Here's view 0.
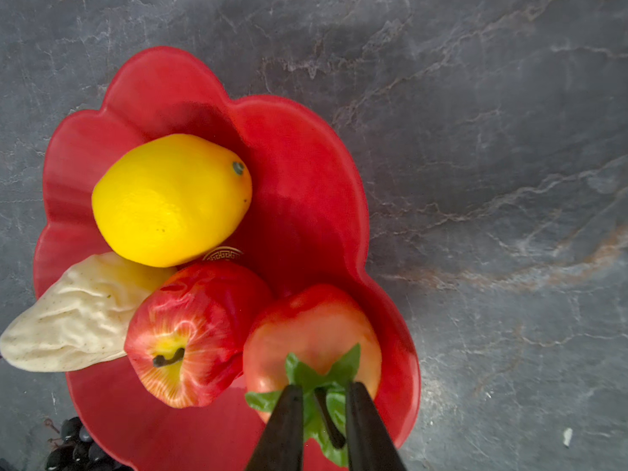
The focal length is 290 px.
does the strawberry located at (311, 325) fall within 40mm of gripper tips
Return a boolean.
true

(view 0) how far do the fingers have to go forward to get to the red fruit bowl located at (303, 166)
About 71mm.

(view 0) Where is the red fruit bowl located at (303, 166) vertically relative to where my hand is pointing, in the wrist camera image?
A correction of 54mm up.

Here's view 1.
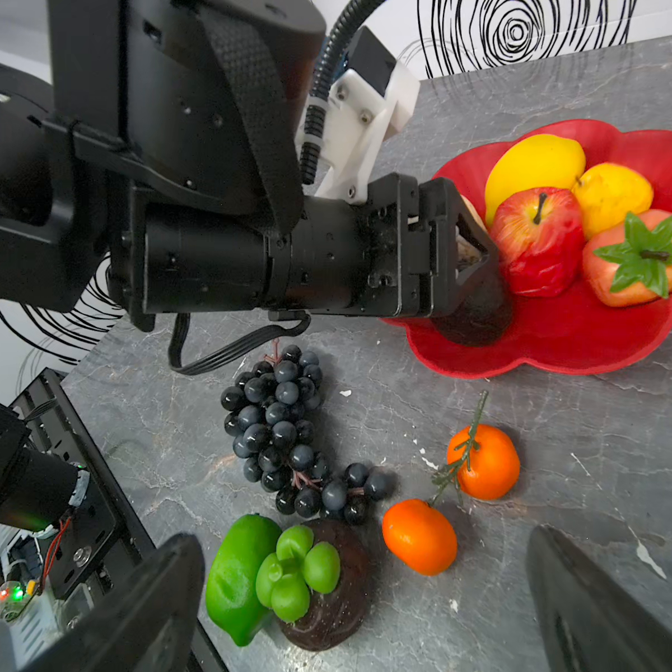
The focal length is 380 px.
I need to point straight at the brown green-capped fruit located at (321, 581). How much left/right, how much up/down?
Move the gripper 20mm left and 110mm down.

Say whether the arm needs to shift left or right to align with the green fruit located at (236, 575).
From what I can see, left.

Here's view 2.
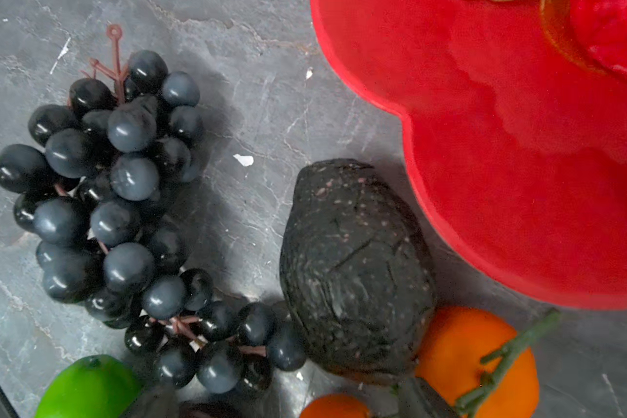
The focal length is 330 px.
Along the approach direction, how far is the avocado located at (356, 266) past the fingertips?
Around 22mm forward.

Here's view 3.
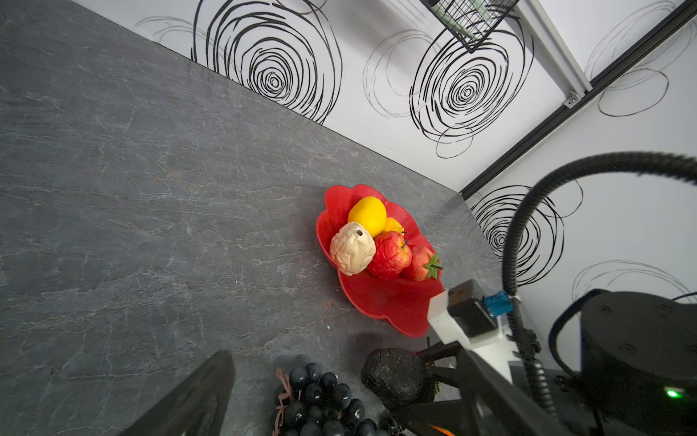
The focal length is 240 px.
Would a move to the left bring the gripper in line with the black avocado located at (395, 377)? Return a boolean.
false

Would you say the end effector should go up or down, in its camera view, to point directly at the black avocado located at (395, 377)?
In the picture, down.

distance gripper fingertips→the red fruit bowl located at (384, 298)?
Looks like 315mm.

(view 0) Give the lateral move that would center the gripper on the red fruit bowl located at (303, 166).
Estimate: 7mm left.

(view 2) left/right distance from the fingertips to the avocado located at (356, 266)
Approximately 23mm right.

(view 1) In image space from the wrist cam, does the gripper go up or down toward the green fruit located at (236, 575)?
Go down.

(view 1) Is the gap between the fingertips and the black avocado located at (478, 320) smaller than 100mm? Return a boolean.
false

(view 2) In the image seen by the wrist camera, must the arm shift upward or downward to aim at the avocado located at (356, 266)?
Move up in the image.

